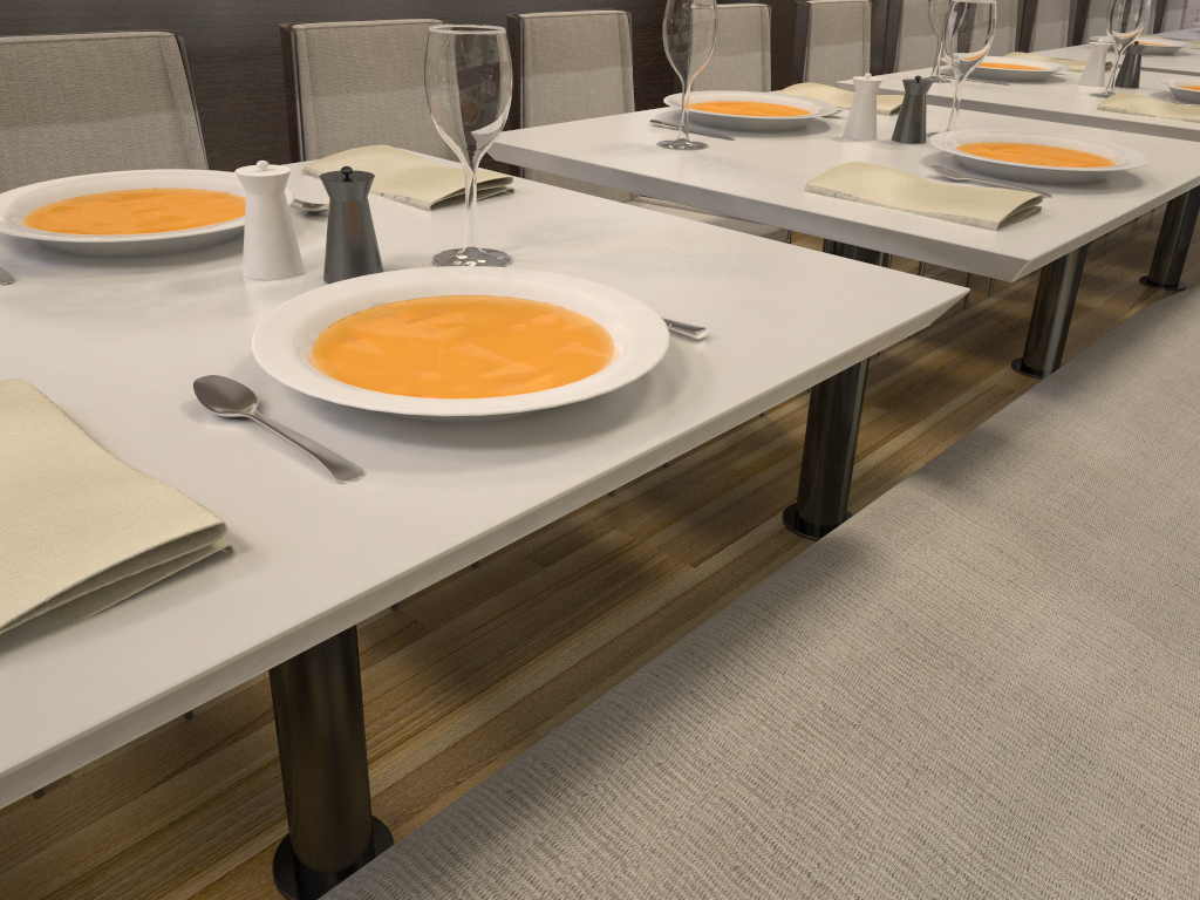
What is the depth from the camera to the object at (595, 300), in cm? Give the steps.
Opposite edges: (252, 342), (669, 342)
Actual size across the line of sight ≈ 33.0 cm
Size in pixels = 669 - 252 = 417 px
Focal length ≈ 1040 px
Distance = focal length * actual size / size in pixels = 1040 * 33.0 / 417 = 82.3 cm
